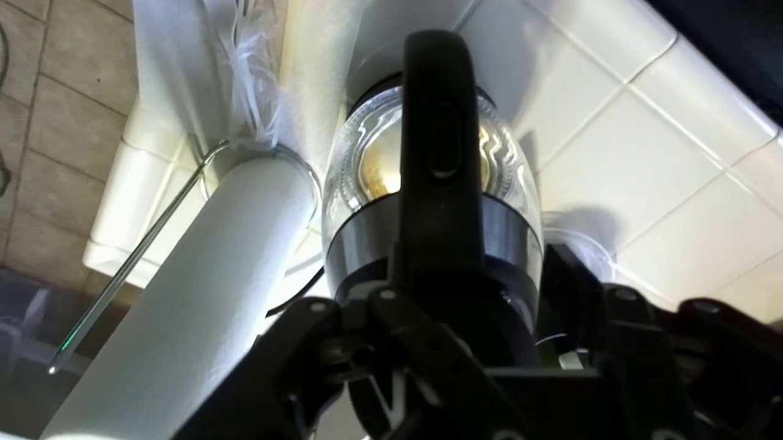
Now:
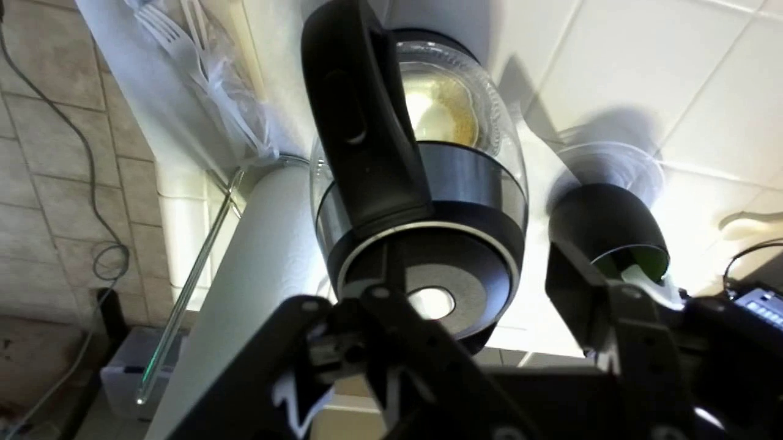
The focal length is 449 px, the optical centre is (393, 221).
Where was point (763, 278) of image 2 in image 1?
hidden
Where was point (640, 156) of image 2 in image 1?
[601, 254]
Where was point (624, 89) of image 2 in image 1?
[609, 193]
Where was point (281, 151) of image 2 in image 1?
[279, 142]
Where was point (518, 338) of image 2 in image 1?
hidden
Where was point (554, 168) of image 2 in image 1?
hidden
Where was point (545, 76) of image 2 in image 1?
[551, 158]
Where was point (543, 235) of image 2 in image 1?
hidden
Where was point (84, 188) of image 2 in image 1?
out of view
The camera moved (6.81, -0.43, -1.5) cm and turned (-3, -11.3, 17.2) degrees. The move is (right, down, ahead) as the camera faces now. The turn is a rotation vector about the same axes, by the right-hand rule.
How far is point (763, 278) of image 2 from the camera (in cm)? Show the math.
Same point in image 1: hidden, so can't triangulate
Estimated depth ≈ 59.8 cm
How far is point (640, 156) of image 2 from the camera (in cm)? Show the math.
Same point in image 1: (601, 254)
Lens distortion: small
With the camera's turn undone = (601, 254) rotated by (3, 11.3, -17.2) degrees = (717, 148)
Disparity in x = 717 - 640 = 77 px
Pixels from centre = 717 - 393 = 324 px
Depth = (focal length * move right - pixels from centre * move ahead) / disparity = (449 * 6.81 - 324 * (-1.5)) / 77 = (3057.69 - (-486)) / 77 = 3543.69 / 77 = 46.0 cm
